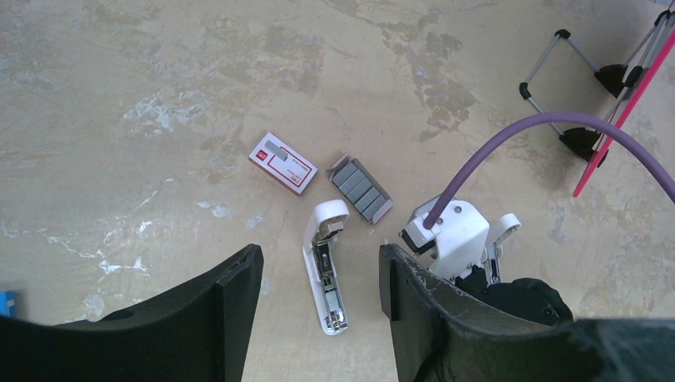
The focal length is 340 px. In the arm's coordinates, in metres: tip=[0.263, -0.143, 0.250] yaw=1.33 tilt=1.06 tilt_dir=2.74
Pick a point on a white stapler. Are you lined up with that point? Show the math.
White stapler: at (325, 278)
Going straight down, the gripper lands at: (271, 260)
Gap right in the image ≈ 0.054 m
Gap up in the image ≈ -0.019 m
Image right, in the arm's axes = (cos(yaw), sin(yaw)) = (cos(1.33), sin(1.33)) = (0.238, 0.971)
Image up, in the arm's axes = (-sin(yaw), cos(yaw)) = (-0.971, 0.238)
Move = gap right * image right + gap up * image up = 0.054 * (0.238, 0.971) + (-0.019) * (-0.971, 0.238) = (0.031, 0.048) m
Goal = tip + move = (0.263, -0.143) + (0.031, 0.048) = (0.294, -0.095) m
Distance to move = sqrt(0.031^2 + 0.048^2) = 0.057 m
Lined up (within 0.02 m)? 0.057 >= 0.02, so no
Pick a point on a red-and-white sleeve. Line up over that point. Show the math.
Red-and-white sleeve: at (282, 163)
Going straight down, the gripper lands at: (271, 260)
Gap right in the image ≈ 0.006 m
Gap up in the image ≈ 0.103 m
Image right, in the arm's axes = (cos(yaw), sin(yaw)) = (cos(1.33), sin(1.33)) = (0.238, 0.971)
Image up, in the arm's axes = (-sin(yaw), cos(yaw)) = (-0.971, 0.238)
Move = gap right * image right + gap up * image up = 0.006 * (0.238, 0.971) + 0.103 * (-0.971, 0.238) = (-0.099, 0.030) m
Goal = tip + move = (0.263, -0.143) + (-0.099, 0.030) = (0.164, -0.113) m
Distance to move = sqrt((-0.099)^2 + 0.030^2) = 0.103 m
Lined up before moving (within 0.02 m)? 0.103 >= 0.02, so no
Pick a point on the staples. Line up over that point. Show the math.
Staples: at (360, 189)
Going straight down, the gripper lands at: (271, 260)
Gap right in the image ≈ 0.100 m
Gap up in the image ≈ 0.084 m
Image right, in the arm's axes = (cos(yaw), sin(yaw)) = (cos(1.33), sin(1.33)) = (0.238, 0.971)
Image up, in the arm's axes = (-sin(yaw), cos(yaw)) = (-0.971, 0.238)
Move = gap right * image right + gap up * image up = 0.100 * (0.238, 0.971) + 0.084 * (-0.971, 0.238) = (-0.058, 0.117) m
Goal = tip + move = (0.263, -0.143) + (-0.058, 0.117) = (0.205, -0.026) m
Distance to move = sqrt((-0.058)^2 + 0.117^2) = 0.131 m
Lined up before moving (within 0.02 m)? 0.131 >= 0.02, so no
